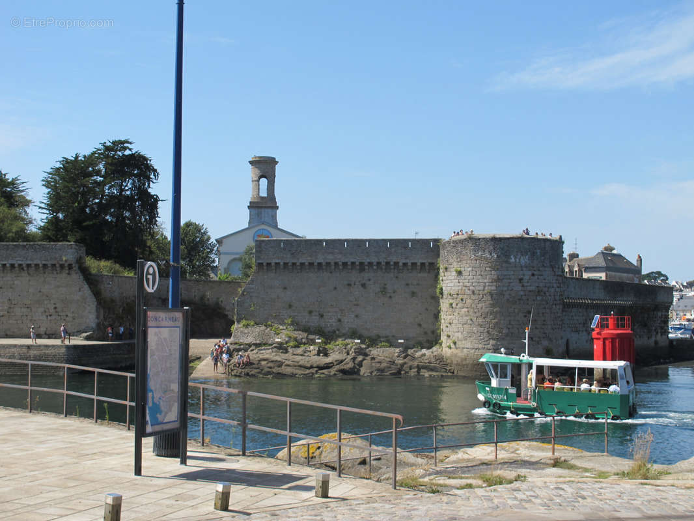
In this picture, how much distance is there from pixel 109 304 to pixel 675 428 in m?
28.8

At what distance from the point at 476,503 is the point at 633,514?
1687 millimetres

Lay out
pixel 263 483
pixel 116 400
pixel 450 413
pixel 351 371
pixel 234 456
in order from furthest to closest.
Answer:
pixel 351 371 → pixel 450 413 → pixel 116 400 → pixel 234 456 → pixel 263 483

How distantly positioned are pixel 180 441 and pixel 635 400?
2301 centimetres

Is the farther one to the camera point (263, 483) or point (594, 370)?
point (594, 370)

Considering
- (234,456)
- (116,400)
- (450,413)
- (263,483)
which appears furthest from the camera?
(450,413)

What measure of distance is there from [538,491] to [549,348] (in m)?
26.3

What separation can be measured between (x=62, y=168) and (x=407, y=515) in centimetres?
4394

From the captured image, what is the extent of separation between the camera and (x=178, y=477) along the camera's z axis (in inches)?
347

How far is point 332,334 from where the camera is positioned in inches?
1529

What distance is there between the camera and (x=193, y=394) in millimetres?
28219

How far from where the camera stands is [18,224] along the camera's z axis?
150ft

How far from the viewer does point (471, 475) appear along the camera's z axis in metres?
11.8

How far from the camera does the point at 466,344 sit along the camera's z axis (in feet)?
114

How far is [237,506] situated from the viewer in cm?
766

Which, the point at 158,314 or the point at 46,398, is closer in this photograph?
the point at 158,314

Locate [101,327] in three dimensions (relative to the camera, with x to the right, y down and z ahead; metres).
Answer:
(-12.97, 3.53, 39.34)

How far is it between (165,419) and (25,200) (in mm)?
52596

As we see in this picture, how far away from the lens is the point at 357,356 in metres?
36.0

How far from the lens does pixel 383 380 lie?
33438 mm

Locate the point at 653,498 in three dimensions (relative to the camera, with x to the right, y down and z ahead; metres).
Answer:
(3.76, 2.92, 9.12)

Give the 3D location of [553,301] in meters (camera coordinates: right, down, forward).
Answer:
(9.64, 1.93, 34.78)

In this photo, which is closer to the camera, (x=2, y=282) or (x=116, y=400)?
(x=116, y=400)
